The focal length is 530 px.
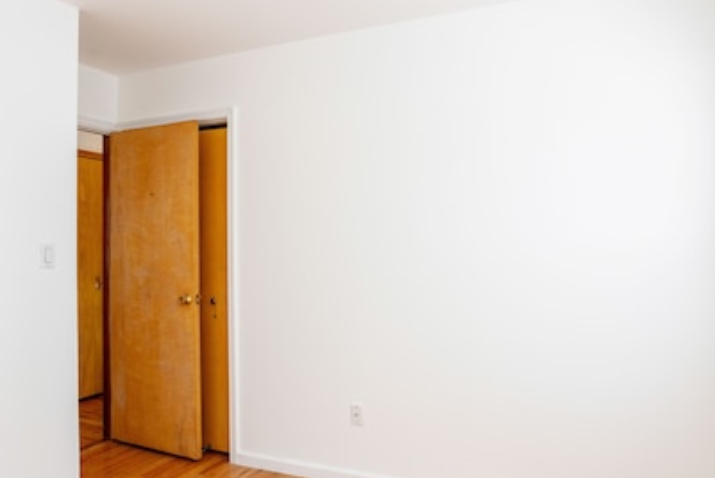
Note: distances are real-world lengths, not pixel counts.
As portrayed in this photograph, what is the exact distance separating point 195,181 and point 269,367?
4.01 ft

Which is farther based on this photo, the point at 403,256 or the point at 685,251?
the point at 403,256

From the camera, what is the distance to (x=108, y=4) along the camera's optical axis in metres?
2.61

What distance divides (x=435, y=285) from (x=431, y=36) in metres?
1.29

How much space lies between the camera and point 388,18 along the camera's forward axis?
2805mm

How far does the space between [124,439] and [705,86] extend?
3.90 metres

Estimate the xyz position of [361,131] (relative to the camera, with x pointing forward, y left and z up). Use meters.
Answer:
(2.94, -0.03, 0.59)

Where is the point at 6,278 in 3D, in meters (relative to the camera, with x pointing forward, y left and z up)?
(2.34, 1.53, -0.17)

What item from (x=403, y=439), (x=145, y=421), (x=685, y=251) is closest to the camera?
(x=685, y=251)

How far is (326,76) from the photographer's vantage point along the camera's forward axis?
3032mm

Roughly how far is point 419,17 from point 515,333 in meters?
1.69

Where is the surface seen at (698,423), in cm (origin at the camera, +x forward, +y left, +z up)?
(227, -147, -79)

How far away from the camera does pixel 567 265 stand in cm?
249

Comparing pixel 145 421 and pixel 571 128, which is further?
pixel 145 421

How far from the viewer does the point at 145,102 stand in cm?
362

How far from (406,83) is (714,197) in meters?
1.53

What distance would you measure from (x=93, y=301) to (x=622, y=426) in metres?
4.26

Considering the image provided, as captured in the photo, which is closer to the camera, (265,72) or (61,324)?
(61,324)

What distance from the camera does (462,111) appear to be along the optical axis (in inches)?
106

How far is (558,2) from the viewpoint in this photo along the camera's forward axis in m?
2.51

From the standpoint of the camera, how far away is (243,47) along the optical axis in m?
3.21

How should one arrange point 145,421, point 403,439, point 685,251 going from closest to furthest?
point 685,251, point 403,439, point 145,421

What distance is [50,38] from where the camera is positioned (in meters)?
2.55
